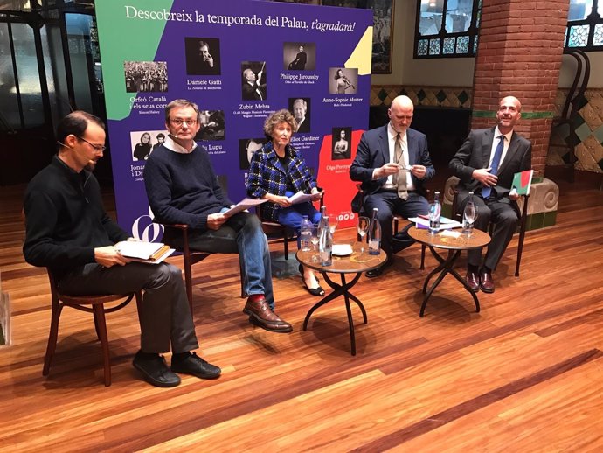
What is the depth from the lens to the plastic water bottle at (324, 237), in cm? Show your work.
Opposite edges: (325, 215), (325, 266)
Physical size across the view ~ 28.4 cm
Size in pixels = 266 - 215 = 51 px
Focal length ~ 500 px
Distance from the camera = focal length * physical size / size in pixels = 500 * 28.4 / 51 = 278.4 cm
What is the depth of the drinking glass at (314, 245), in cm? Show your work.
Opposite edges: (314, 224), (315, 262)
Physical size across the view ~ 22.4 cm
Size in pixels = sqrt((315 - 314)**2 + (262 - 224)**2) = 38 px
Distance from the camera = focal length * physical size / size in pixels = 500 * 22.4 / 38 = 294.7 cm
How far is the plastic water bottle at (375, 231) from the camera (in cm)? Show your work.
Opposite edges: (375, 208), (373, 255)
Physical size across the view ~ 27.4 cm
Size in pixels = sqrt((375 - 373)**2 + (255 - 208)**2) = 47 px
Distance from the camera = focal length * physical size / size in pixels = 500 * 27.4 / 47 = 291.5 cm
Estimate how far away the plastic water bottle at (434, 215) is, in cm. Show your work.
Opposite edges: (436, 191), (434, 233)
Physical size across the view ~ 27.9 cm
Size in pixels = sqrt((436 - 434)**2 + (233 - 191)**2) = 42 px
Distance from the camera = focal length * physical size / size in pixels = 500 * 27.9 / 42 = 332.1 cm
